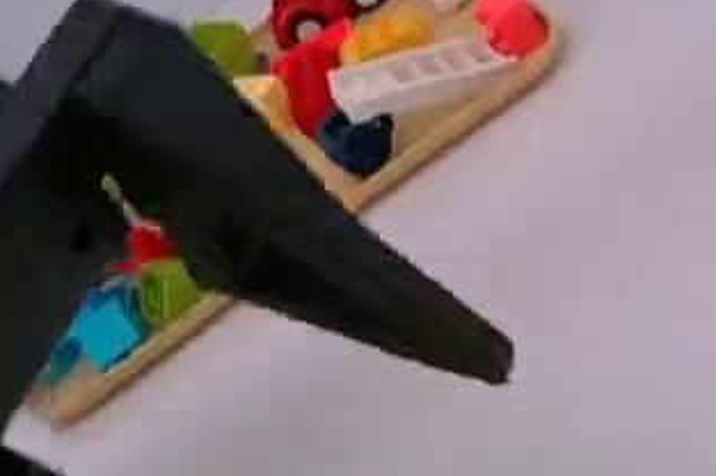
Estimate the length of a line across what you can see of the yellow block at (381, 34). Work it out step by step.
Physical size ≈ 5.8 cm
Opposite edges: (341, 46), (429, 22)
Size in the image = sqrt((429 - 341)^2 + (46 - 22)^2) = 91 px
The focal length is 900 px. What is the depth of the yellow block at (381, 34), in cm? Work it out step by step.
Depth = focal length * physical size / size in the image = 900 * 5.8 / 91 = 57.4 cm
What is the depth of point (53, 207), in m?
0.149
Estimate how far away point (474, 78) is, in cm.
48.6
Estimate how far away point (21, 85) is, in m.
0.139
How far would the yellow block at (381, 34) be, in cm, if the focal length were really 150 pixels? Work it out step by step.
Depth = focal length * physical size / size in the image = 150 * 5.8 / 91 = 9.6 cm
